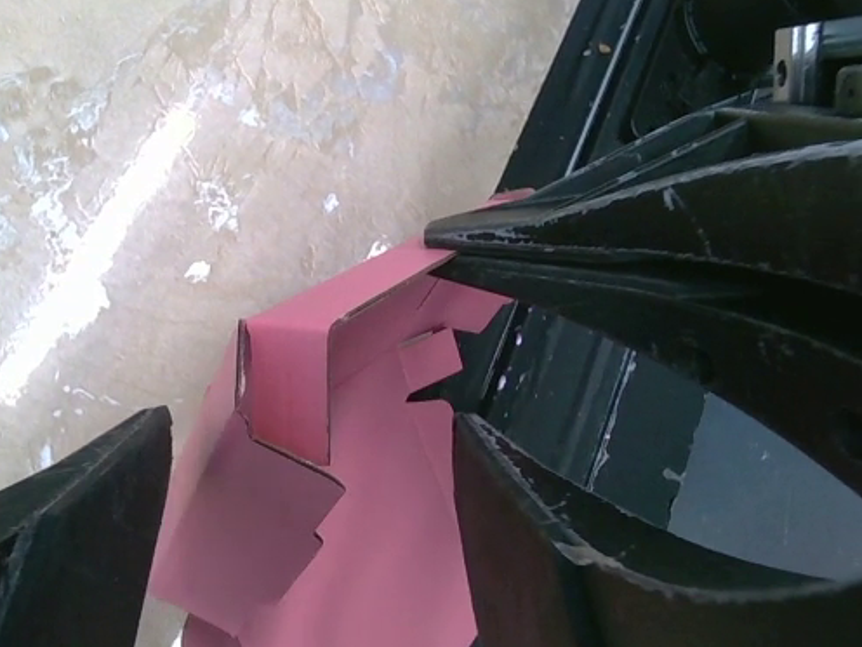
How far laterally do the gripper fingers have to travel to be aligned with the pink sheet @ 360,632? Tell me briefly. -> 1.3 cm to the right.
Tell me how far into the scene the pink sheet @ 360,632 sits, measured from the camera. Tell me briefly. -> Maybe 25.1 cm.
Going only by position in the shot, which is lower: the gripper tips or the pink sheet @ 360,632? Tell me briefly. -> The pink sheet @ 360,632 is lower in the shot.
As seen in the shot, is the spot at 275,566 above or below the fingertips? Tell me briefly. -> In the shot, the spot at 275,566 is below the fingertips.
